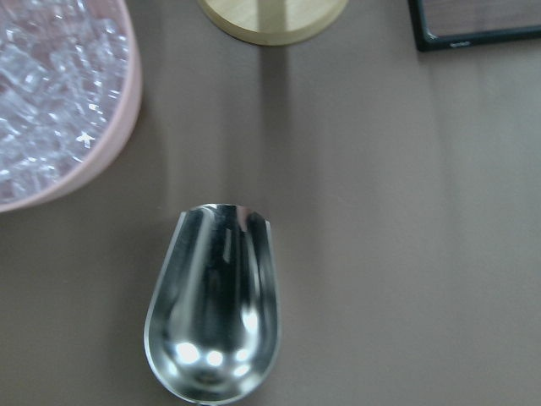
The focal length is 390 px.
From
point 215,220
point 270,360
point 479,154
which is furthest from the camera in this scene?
point 479,154

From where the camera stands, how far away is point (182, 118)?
1.113ft

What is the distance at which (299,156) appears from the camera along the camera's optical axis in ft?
1.100

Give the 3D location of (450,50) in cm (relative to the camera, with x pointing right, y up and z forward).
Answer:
(15.8, 13.4, 34.4)

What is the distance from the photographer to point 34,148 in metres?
0.292

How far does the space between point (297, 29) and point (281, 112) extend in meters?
0.072

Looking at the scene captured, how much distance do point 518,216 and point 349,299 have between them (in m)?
0.160

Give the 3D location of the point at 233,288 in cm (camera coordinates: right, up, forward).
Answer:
(-2.9, -6.6, 29.8)

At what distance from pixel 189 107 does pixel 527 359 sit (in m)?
0.351

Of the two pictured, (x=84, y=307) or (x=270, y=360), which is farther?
(x=84, y=307)

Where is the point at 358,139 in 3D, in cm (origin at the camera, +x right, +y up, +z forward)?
(7.5, 5.3, 33.6)

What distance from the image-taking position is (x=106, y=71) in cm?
29.0

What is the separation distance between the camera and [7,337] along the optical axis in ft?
1.052

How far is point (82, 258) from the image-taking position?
327 mm

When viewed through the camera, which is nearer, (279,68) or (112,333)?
(112,333)

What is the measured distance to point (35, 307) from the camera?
323 millimetres

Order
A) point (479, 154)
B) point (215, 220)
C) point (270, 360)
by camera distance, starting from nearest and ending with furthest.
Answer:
point (270, 360) → point (215, 220) → point (479, 154)

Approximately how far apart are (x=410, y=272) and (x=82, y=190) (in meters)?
0.285

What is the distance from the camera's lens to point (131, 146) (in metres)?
0.337

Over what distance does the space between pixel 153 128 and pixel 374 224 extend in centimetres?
20.6

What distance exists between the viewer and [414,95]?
0.340 m

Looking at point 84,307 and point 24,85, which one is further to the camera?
point 84,307

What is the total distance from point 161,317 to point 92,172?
11.5 cm
